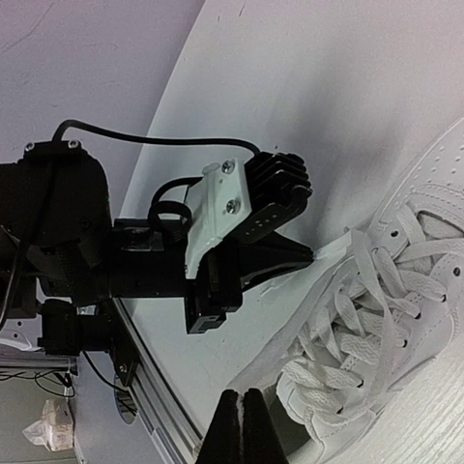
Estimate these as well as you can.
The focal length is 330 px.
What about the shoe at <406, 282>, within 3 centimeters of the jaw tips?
no
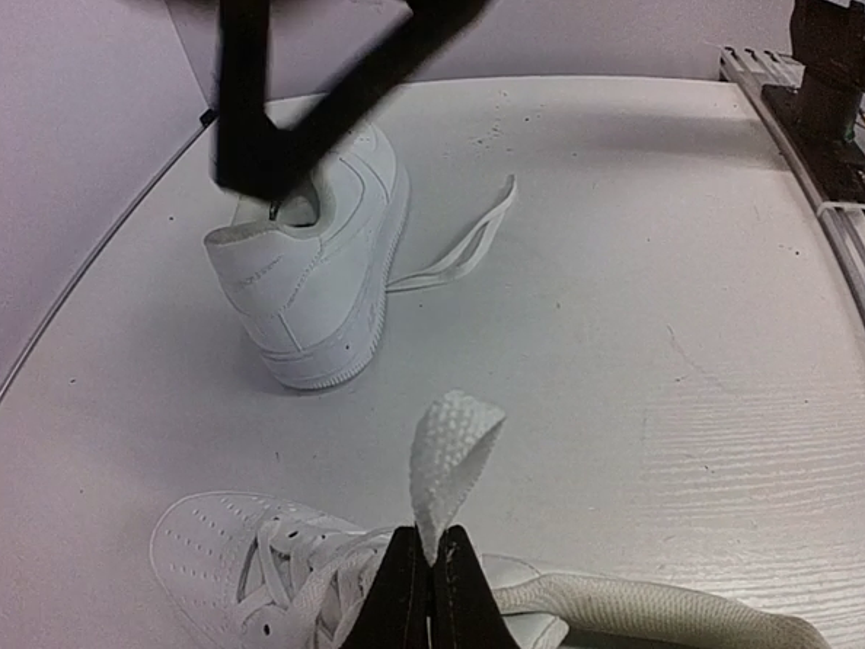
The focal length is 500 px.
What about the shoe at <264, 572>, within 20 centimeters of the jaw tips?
yes
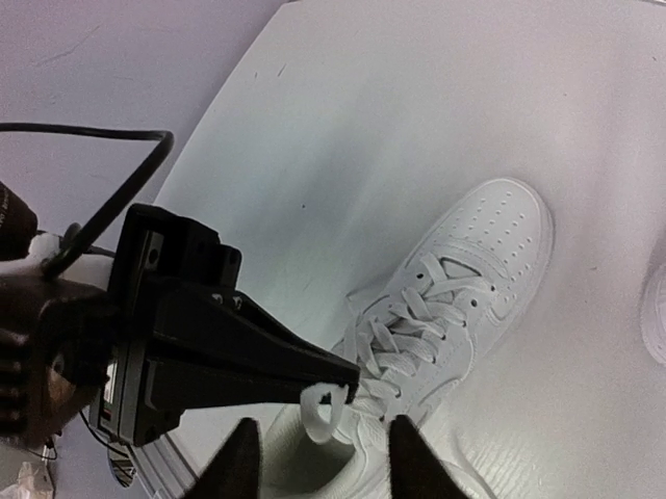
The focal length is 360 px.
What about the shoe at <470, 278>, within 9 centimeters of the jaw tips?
no
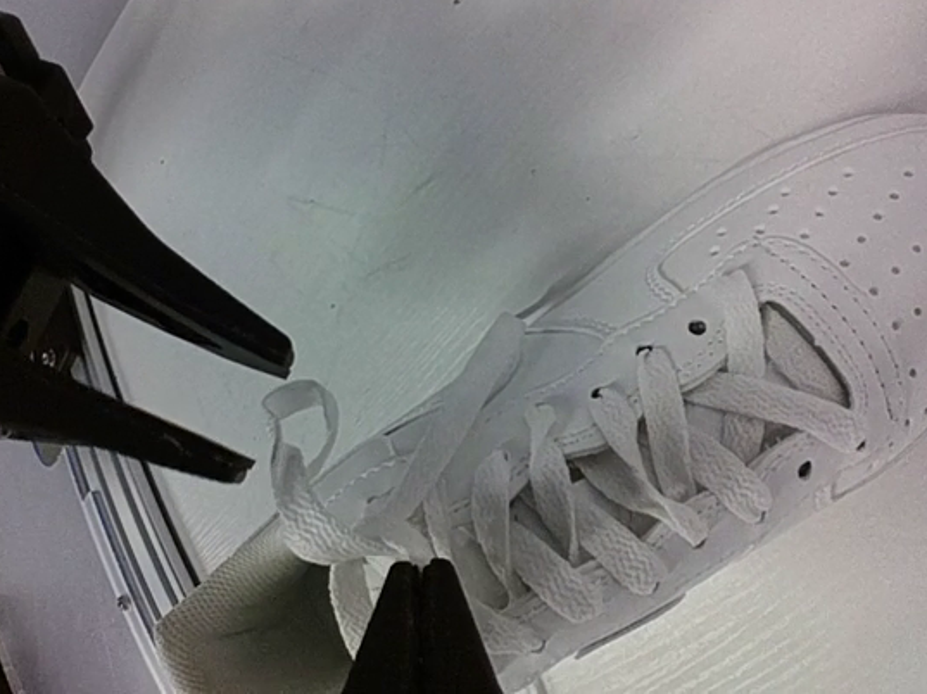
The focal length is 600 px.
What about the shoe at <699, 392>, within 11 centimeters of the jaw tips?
yes
